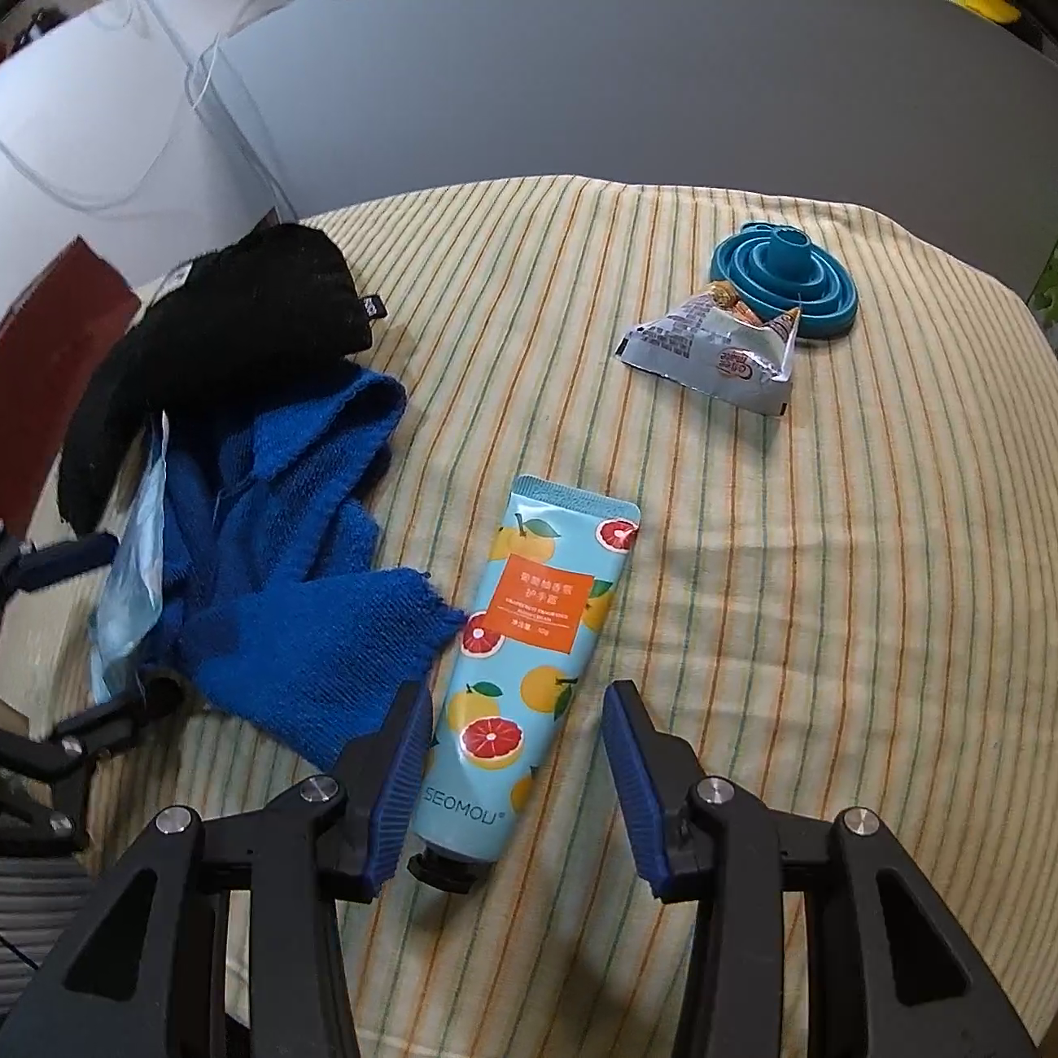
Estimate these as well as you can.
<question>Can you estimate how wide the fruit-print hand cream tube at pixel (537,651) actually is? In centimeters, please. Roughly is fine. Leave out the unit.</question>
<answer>3</answer>
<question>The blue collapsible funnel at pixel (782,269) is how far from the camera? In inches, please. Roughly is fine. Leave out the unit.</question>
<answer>6</answer>
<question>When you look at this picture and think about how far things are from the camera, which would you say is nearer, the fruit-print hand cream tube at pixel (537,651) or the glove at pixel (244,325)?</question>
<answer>fruit-print hand cream tube</answer>
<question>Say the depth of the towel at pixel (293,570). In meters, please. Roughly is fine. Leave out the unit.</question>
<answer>0.14</answer>
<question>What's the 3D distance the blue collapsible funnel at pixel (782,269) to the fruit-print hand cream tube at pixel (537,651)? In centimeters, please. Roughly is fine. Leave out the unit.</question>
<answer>17</answer>
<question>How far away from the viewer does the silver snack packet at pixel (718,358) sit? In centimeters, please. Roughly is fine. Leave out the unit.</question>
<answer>14</answer>
